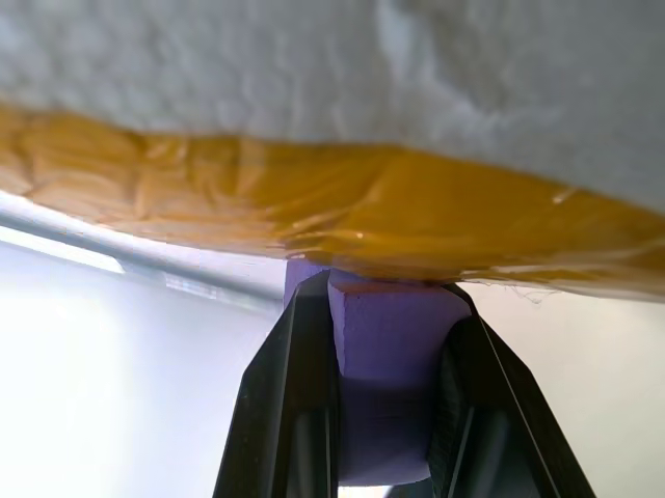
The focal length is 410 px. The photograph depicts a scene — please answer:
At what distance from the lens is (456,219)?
6.1cm

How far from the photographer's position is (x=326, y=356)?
66 mm

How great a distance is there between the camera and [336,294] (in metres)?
0.069

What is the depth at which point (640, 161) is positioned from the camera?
5.4cm

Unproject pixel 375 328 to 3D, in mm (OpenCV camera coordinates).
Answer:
(7, 13, 69)

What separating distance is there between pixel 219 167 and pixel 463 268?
4.1 cm

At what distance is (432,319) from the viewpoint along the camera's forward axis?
70mm

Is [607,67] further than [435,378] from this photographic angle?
No

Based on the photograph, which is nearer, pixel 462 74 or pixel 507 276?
pixel 462 74

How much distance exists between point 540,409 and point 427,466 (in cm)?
2.7

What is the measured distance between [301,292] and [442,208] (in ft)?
0.101

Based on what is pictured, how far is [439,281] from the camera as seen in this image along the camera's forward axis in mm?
73

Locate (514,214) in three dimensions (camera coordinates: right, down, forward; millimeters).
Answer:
(27, -5, 61)

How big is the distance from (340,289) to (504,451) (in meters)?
0.036

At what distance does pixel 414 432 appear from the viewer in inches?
2.94

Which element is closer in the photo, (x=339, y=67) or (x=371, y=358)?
(x=339, y=67)

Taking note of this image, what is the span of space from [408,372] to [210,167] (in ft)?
0.154

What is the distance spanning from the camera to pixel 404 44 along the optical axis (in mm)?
47

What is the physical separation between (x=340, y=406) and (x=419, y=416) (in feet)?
0.049

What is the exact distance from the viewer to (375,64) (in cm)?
4.9

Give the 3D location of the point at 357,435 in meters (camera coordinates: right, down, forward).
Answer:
(0.004, 0.033, 0.073)
